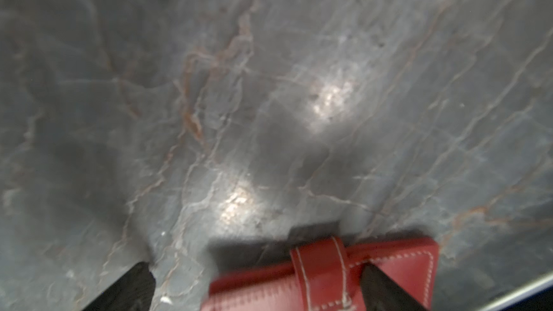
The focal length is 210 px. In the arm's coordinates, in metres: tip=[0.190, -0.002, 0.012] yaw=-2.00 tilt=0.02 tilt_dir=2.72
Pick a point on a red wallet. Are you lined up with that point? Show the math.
Red wallet: at (295, 298)
Going straight down, the gripper lands at: (256, 272)
Offset right in the image ≈ 0.017 m
Offset up in the image ≈ -0.011 m
Image right, in the arm's axes = (cos(yaw), sin(yaw)) = (cos(-2.00), sin(-2.00)) = (-0.416, -0.909)
Image up, in the arm's axes = (-sin(yaw), cos(yaw)) = (0.909, -0.416)
Move = offset right × image right + offset up × image up = 0.017 × (-0.416, -0.909) + (-0.011) × (0.909, -0.416) = (-0.017, -0.011) m
New position = tip + move = (0.190, -0.002) + (-0.017, -0.011) = (0.173, -0.013) m
Length of the move = √((-0.017)² + (-0.011)²) = 0.02025 m
Lined up (within 0.02 m)? 0.02025 ≥ 0.02, so no
